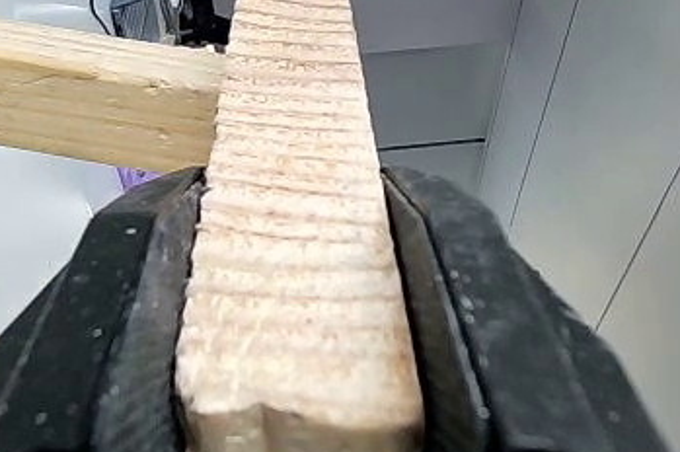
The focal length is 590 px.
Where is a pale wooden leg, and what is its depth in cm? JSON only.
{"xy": [293, 373], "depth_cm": 6.6}
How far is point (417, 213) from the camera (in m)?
0.074
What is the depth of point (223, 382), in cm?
6.6
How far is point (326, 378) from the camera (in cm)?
6.5
